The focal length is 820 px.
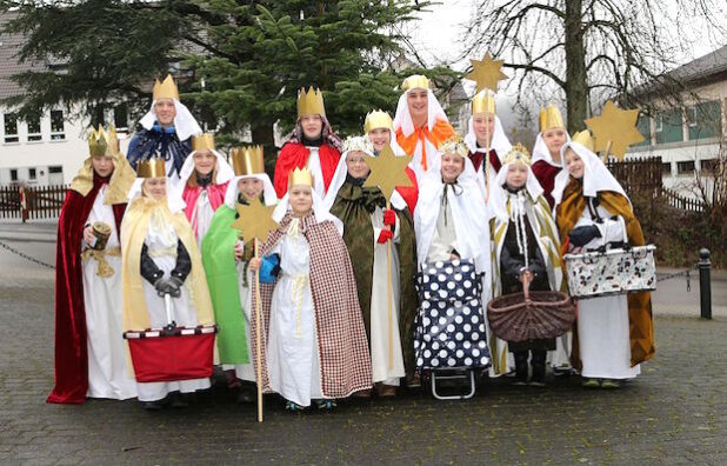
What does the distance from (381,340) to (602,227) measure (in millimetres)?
2096

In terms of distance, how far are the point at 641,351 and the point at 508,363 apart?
3.77 feet

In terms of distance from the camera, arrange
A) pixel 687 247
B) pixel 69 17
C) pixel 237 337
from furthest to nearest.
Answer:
1. pixel 687 247
2. pixel 69 17
3. pixel 237 337

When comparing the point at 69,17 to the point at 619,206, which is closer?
the point at 619,206

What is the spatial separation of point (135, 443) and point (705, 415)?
430cm

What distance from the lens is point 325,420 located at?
6.38 meters

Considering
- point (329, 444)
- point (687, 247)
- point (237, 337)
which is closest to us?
point (329, 444)

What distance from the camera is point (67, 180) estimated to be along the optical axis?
162 feet

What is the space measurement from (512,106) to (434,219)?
1465cm

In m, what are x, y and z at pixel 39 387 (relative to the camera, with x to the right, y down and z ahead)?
(-3.11, 1.48, 7.85)

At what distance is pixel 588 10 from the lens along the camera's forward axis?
18.3 meters

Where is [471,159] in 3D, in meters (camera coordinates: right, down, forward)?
(1.01, -0.69, 7.71)

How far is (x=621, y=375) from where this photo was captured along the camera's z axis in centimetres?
711

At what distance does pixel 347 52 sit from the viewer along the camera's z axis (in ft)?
37.9

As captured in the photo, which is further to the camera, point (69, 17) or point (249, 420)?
point (69, 17)

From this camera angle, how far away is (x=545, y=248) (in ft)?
23.3

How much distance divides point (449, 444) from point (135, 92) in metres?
14.5

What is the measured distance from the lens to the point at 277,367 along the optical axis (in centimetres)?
667

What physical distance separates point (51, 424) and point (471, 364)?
3.40 metres

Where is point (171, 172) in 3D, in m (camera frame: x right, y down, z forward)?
(-1.74, -0.55, 7.41)

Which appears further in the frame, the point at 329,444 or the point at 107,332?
the point at 107,332

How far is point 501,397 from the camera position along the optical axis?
7.03 meters

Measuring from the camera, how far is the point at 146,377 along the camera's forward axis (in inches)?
249
